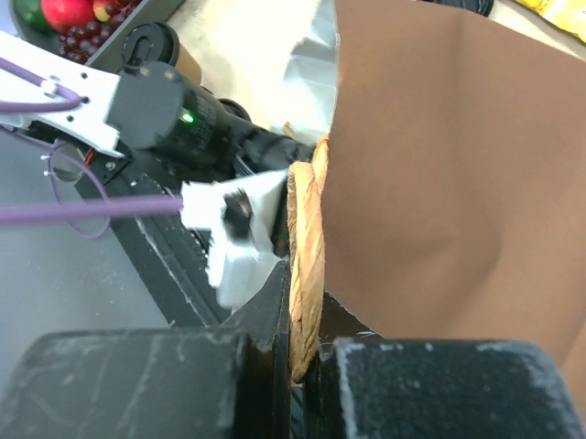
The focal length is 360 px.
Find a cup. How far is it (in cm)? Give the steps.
Position in the image: (153, 41)
Edge pixels: (122, 44), (189, 55)
Size in pixels = sqrt((189 - 122)**2 + (55 - 44)**2) = 68 px
Physical size ~ 8.8 cm
Depth = focal length * physical size / size in pixels = 360 * 8.8 / 68 = 46.6 cm
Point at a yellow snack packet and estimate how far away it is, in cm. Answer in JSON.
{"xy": [566, 14], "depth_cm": 39.5}
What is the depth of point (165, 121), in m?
0.213
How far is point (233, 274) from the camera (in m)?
0.188
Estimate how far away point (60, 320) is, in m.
0.592
